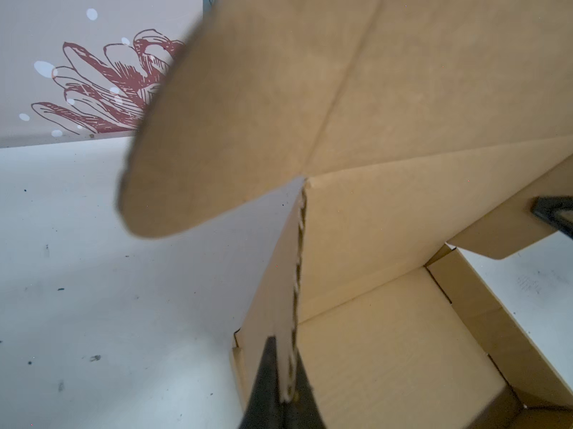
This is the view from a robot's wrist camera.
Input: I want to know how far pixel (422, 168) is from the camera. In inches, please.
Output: I'd estimate 3.9 in.
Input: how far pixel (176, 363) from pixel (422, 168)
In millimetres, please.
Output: roughly 230 mm
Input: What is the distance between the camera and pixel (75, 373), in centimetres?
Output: I'd estimate 18.5 cm.
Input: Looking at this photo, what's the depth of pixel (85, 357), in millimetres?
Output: Roughly 192 mm from the viewpoint.
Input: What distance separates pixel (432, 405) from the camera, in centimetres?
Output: Approximately 24.1 cm.
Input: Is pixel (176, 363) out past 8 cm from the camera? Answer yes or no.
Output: Yes
